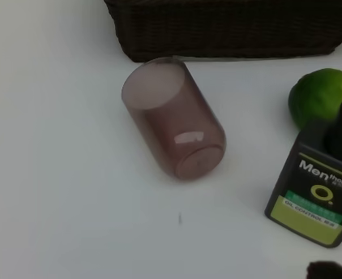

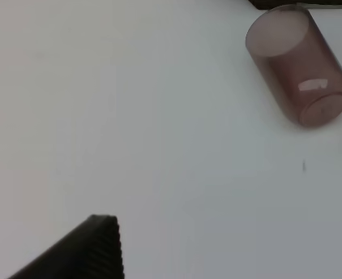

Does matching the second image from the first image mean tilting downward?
Yes.

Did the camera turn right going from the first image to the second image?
No.

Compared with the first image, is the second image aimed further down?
Yes.

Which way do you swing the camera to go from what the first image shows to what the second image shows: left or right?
Left.

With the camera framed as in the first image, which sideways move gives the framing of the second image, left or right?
Left.

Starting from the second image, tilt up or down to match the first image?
Up.

